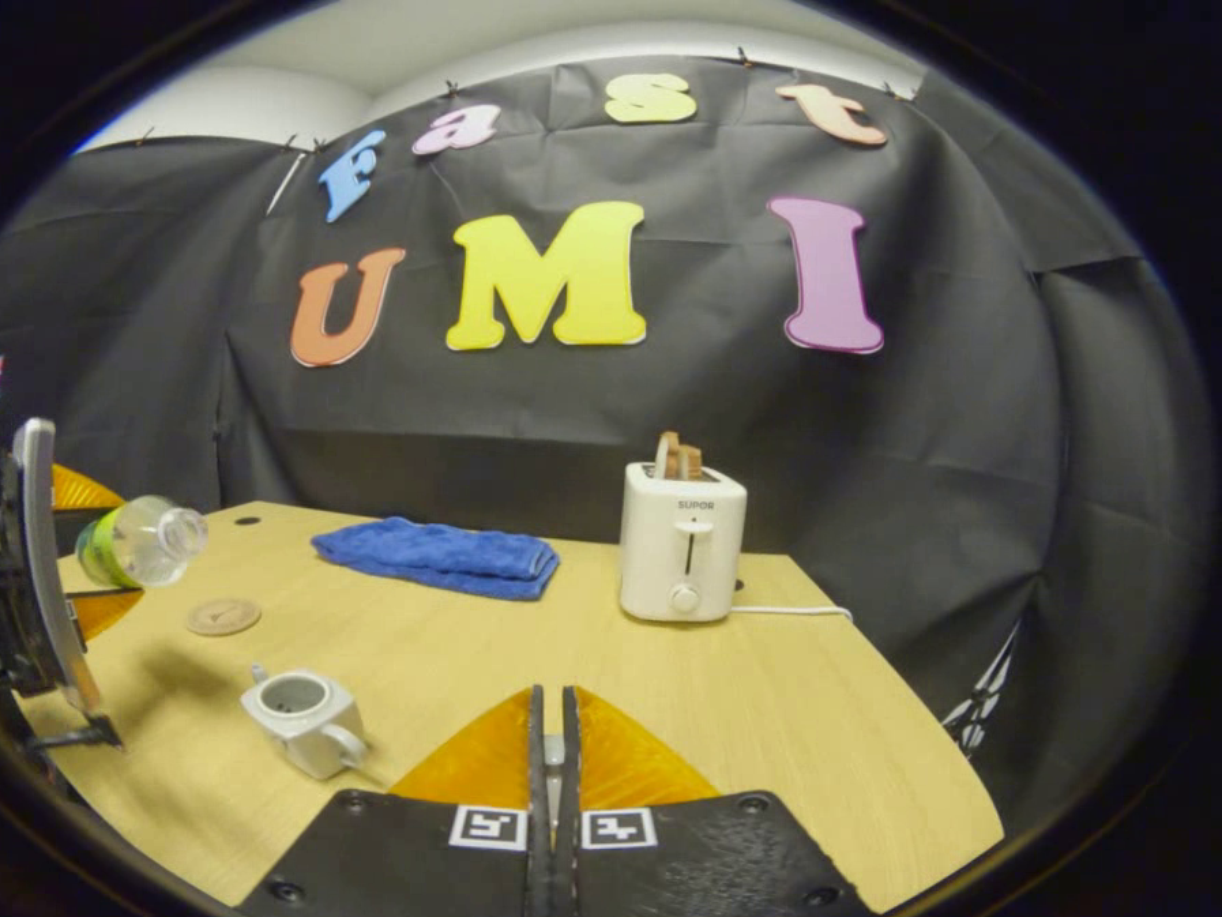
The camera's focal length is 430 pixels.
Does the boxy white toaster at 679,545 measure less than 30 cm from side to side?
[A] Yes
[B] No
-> [A]
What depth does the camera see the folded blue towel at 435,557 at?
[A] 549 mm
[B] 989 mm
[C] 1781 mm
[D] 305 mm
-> [A]
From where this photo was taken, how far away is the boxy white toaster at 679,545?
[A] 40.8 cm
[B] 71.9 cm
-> [A]
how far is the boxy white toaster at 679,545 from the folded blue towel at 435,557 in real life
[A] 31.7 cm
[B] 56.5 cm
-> [A]
